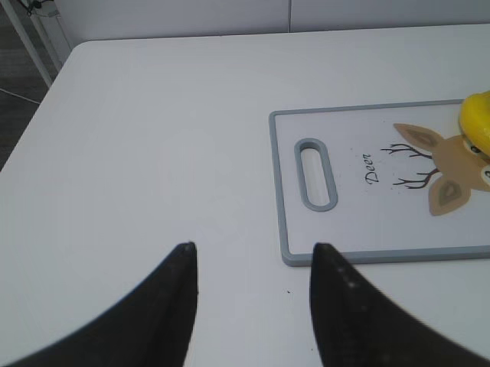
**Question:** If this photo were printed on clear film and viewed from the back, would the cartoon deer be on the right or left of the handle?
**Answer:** left

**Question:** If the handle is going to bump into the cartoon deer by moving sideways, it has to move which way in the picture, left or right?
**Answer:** right

